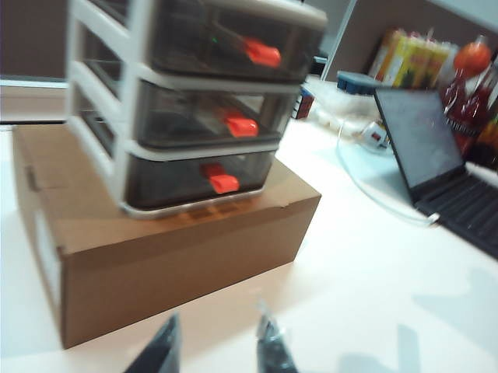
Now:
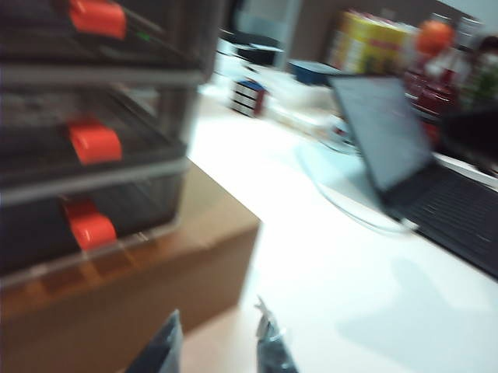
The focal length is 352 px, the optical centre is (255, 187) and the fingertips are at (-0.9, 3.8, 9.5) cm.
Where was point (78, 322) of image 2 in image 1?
[205, 242]
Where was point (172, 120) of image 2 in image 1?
[271, 117]
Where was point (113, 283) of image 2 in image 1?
[228, 218]
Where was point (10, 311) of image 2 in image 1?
[168, 226]
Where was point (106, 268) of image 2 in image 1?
[224, 210]
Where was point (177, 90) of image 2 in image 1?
[278, 96]
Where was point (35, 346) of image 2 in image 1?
[180, 252]
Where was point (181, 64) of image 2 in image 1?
[288, 80]
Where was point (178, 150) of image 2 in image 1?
[276, 136]
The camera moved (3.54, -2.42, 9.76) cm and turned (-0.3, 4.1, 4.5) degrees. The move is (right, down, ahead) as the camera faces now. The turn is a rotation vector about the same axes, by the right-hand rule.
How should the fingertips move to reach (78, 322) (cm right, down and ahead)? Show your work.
Same point in image 1: (205, 242)
Lens distortion: small
With the camera's turn undone = (205, 242) rotated by (0.3, -4.1, -4.5) degrees = (184, 246)
Shift in x = 184 - 78 = 106 px
Pixels from centre = 184 - 255 = -71 px
Depth = (focal length * move right - pixels from centre * move ahead) / shift = (352 * 3.54 - (-71) * 9.76) / 106 = (1246.08 - (-692.96)) / 106 = 1939.04 / 106 = 18.3 cm
Right of the camera = (x - centre x) * depth / focal length = (78 - 255) * 18.3 / 352 = -9.2 cm
Down from the camera = (y - centre y) * depth / focal length = (322 - 187) * 18.3 / 352 = 7.0 cm
Offset = (right, down, depth) - fingertips = (-9.2, 7.0, 18.3) - (-0.9, 3.8, 9.5) = (-8.3, 3.2, 8.8) cm
Is that point where the fingertips would close? no
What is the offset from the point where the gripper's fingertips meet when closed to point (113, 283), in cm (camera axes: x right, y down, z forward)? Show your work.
Same point in image 1: (228, 218)
Lens distortion: small
With the camera's turn undone = (228, 218) rotated by (0.3, -4.1, -4.5) degrees = (205, 219)
Shift in x = 205 - 113 = 92 px
Pixels from centre = 205 - 255 = -50 px
Depth = (focal length * move right - pixels from centre * move ahead) / shift = (352 * 3.54 - (-50) * 9.76) / 92 = (1246.08 - (-488)) / 92 = 1734.08 / 92 = 18.8 cm
Right of the camera = (x - centre x) * depth / focal length = (113 - 255) * 18.8 / 352 = -7.6 cm
Down from the camera = (y - centre y) * depth / focal length = (283 - 187) * 18.8 / 352 = 5.1 cm
Offset = (right, down, depth) - fingertips = (-7.6, 5.1, 18.8) - (-0.9, 3.8, 9.5) = (-6.7, 1.3, 9.3) cm
Is that point where the fingertips would close? no
